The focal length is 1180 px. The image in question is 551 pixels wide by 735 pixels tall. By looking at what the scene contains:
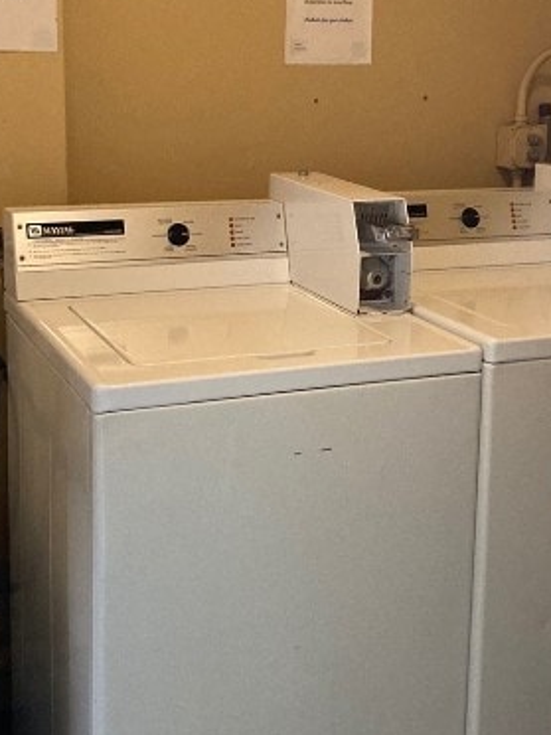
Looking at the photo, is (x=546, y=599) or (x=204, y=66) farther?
(x=204, y=66)

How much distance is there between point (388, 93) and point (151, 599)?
1389 millimetres

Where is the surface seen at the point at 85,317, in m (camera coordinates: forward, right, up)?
(2.05, -0.32, 0.09)

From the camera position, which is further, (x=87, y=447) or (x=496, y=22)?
(x=496, y=22)

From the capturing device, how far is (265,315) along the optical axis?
210 centimetres

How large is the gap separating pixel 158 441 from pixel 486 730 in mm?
806

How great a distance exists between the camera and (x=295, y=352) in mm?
1852

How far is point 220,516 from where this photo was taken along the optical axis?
1.79m

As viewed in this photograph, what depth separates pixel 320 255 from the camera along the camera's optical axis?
7.19 ft

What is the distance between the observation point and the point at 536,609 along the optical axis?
204 cm

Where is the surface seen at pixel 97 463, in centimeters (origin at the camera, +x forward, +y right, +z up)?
(170, -25, -13)

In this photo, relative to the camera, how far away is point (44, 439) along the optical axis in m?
2.02

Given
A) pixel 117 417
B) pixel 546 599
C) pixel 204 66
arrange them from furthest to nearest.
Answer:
pixel 204 66 → pixel 546 599 → pixel 117 417

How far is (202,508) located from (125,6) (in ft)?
3.79

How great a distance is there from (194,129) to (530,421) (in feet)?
3.39

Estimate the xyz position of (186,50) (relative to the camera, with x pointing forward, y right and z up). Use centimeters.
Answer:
(248, -19, 68)

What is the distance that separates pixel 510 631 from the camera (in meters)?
2.03

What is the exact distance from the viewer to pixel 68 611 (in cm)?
193

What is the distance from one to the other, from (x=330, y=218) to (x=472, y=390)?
1.47 ft

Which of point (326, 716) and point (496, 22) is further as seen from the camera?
point (496, 22)

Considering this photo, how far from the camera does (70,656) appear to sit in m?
1.93

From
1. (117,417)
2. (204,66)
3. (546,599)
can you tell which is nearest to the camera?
(117,417)

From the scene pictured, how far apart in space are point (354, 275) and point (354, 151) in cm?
71
